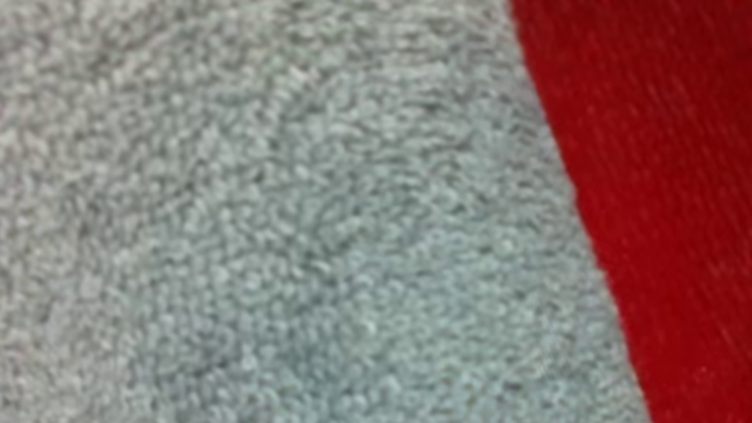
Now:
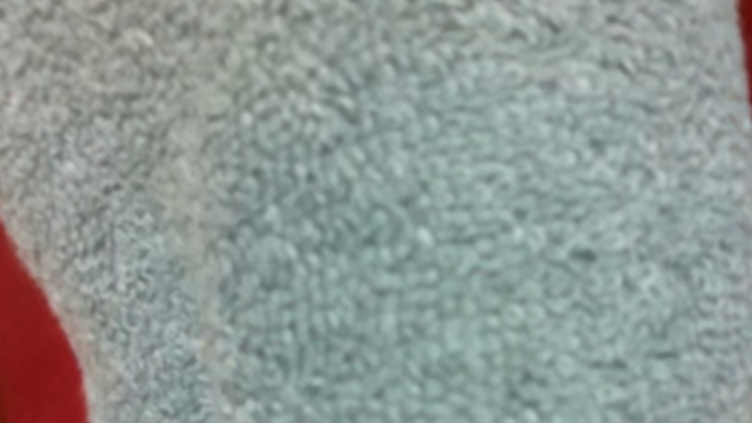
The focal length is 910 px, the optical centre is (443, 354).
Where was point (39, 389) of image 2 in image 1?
out of view
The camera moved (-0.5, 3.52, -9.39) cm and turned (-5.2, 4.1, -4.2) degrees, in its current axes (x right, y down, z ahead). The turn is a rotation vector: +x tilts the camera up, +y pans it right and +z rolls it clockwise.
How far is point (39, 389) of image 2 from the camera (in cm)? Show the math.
Same point in image 1: out of view, so can't triangulate
Depth by eye: about 24.0 cm
